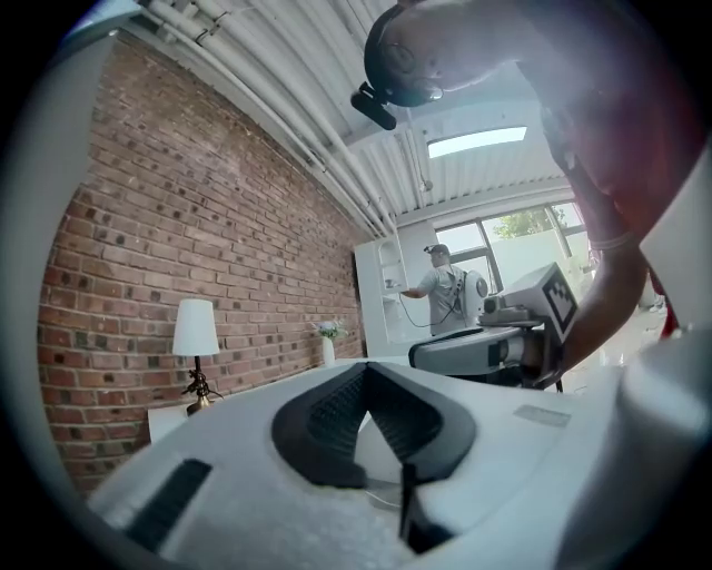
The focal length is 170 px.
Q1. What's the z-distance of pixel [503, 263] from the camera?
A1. 8.4 feet

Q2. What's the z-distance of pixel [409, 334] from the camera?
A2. 8.7 feet

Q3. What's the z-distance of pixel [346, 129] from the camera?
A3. 4.6 feet

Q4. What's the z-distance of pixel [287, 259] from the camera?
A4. 3.5 feet

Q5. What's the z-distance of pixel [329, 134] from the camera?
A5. 3.7 feet

